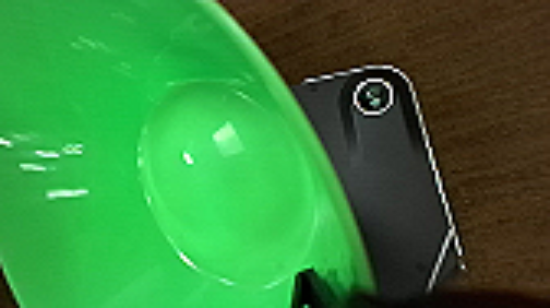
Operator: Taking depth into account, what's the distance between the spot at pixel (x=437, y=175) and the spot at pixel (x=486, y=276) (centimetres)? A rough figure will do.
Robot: roughly 15 centimetres
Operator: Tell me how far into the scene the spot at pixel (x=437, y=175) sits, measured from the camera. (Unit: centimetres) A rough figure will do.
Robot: Depth: 39 centimetres.
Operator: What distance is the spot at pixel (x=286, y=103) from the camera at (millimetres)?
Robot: It's roughly 92 millimetres from the lens.
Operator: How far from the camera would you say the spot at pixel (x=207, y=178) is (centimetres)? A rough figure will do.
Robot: Looks like 16 centimetres.
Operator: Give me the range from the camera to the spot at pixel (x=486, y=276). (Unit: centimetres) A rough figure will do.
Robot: Roughly 38 centimetres.
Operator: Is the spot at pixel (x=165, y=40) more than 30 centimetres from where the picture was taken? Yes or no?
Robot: No.
